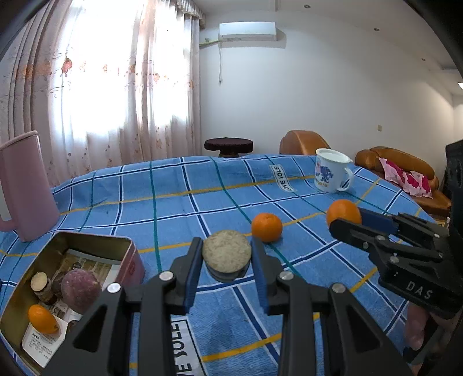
What's the actual width across the orange located at <266, 226>? (in millimetres) Leave out the unit. -> 45
Which of the orange located at <266, 226> and the purple fruit located at <87, 287> is the camera farther from? -> orange
